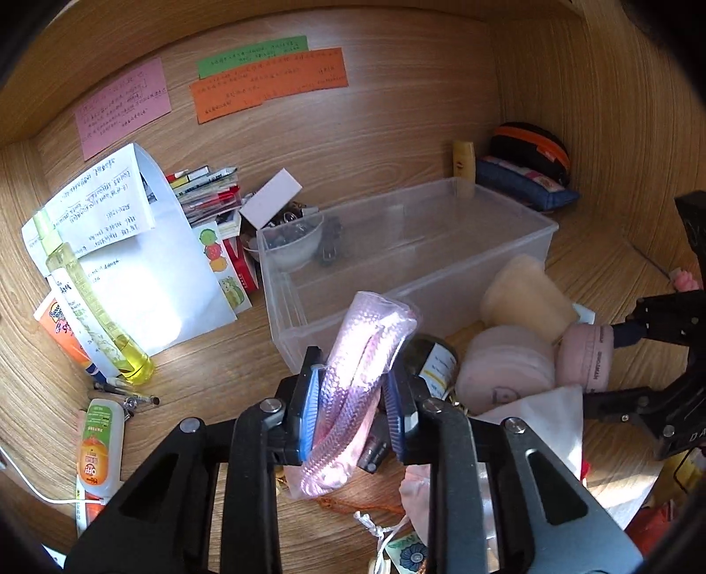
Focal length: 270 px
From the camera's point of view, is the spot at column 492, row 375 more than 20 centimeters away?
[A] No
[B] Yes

A

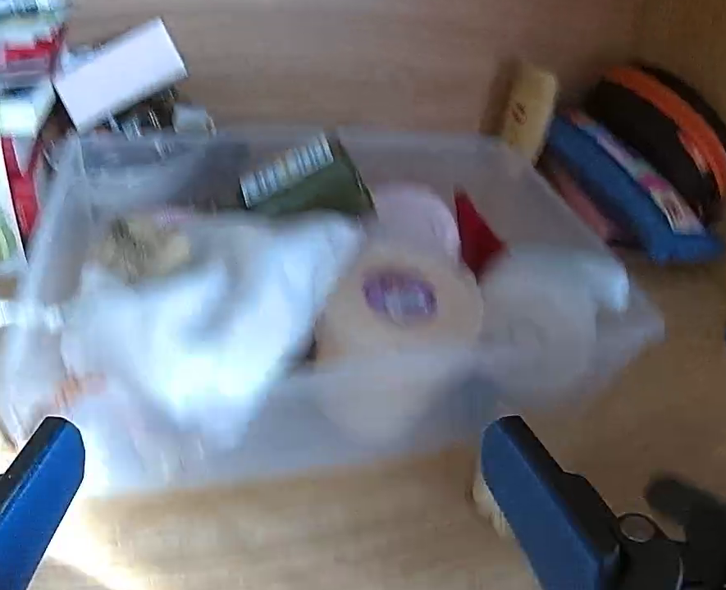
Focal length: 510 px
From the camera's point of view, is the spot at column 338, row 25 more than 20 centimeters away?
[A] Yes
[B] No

A

